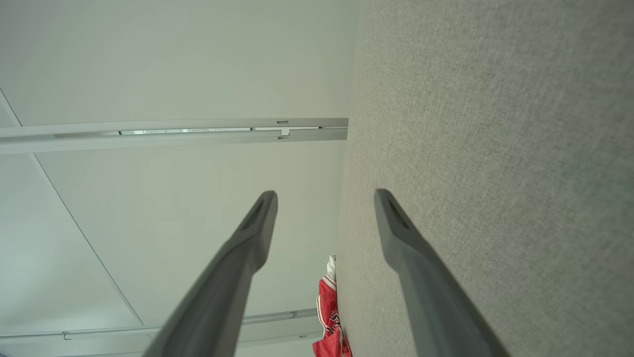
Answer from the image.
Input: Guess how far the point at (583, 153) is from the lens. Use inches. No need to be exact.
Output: 4 inches
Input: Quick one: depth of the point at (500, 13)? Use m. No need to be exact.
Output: 0.12 metres
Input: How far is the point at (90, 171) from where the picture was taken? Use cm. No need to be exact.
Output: 75 centimetres
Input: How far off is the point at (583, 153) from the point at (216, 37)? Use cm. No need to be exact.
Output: 74 centimetres
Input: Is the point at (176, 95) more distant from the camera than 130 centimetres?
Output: nope
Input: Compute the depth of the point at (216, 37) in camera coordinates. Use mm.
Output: 627 millimetres
